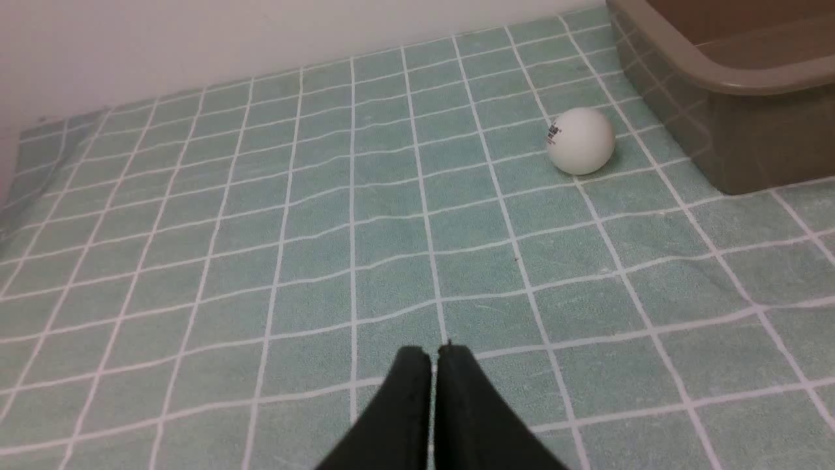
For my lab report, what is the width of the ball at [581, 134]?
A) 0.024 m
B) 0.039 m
B
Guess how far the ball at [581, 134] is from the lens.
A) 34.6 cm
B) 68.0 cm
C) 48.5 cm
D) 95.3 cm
A
